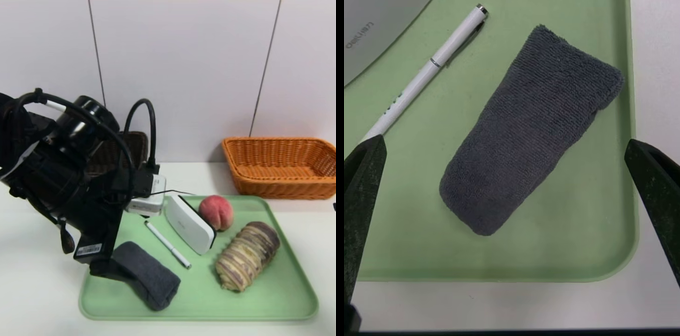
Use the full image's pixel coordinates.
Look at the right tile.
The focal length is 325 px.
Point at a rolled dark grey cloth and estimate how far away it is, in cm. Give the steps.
Position in the image: (529, 125)
Edges: (470, 228), (582, 51)
Size in pixels = sqrt((582 - 470)**2 + (228 - 51)**2) = 209 px
Physical size ~ 11.6 cm
Distance from the camera = focal length * physical size / size in pixels = 325 * 11.6 / 209 = 18.0 cm
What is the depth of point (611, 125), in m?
0.205
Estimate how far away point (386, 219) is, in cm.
24.7
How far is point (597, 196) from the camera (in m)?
0.214
